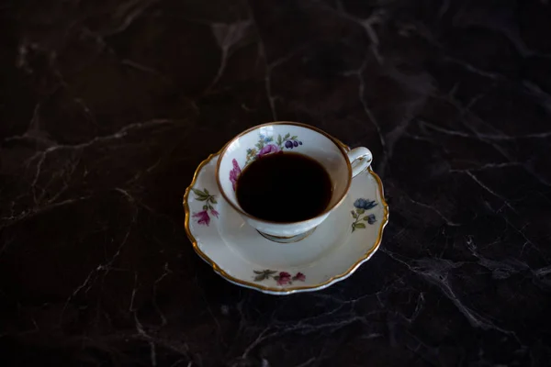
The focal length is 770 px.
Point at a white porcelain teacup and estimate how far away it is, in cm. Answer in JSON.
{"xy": [295, 143], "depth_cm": 54.7}
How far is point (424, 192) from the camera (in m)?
0.58
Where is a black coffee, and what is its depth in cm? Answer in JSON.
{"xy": [284, 188], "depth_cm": 53.7}
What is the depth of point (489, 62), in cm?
65.9
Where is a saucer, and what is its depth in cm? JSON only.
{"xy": [285, 258], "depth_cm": 52.5}
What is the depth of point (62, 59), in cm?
67.0
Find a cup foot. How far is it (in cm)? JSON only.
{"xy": [287, 238], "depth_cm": 52.9}
